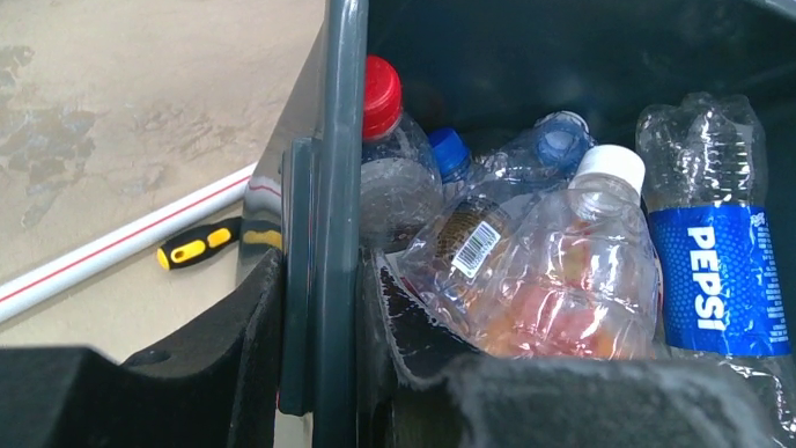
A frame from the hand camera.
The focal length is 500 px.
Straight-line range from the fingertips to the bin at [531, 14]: 14.6 cm.
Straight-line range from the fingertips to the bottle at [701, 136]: 23.1 cm.
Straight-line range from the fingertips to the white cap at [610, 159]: 17.3 cm.
